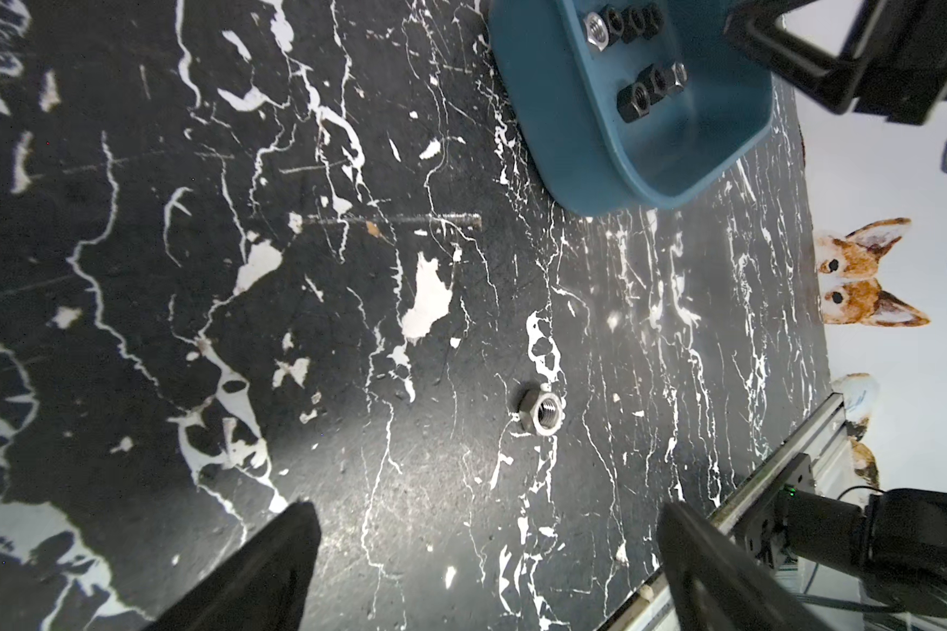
Q: In the gripper frame, what is the left/right and up/down move toward the silver nut @ [595, 23]? Reply in plain English.
A: The lateral and vertical move bringing the gripper in line with the silver nut @ [595, 23] is 72 mm right and 145 mm up.
Q: Tell me the gap between the fingertips and the black nut @ [634, 100]. Reply in plain English.
A: Right now, the black nut @ [634, 100] is 294 mm from the gripper tips.
Q: Forward distance along the gripper's pointing direction, fingertips to the silver nut @ [595, 23]? Reply in plain English.
A: The approach depth from the fingertips to the silver nut @ [595, 23] is about 249 mm.
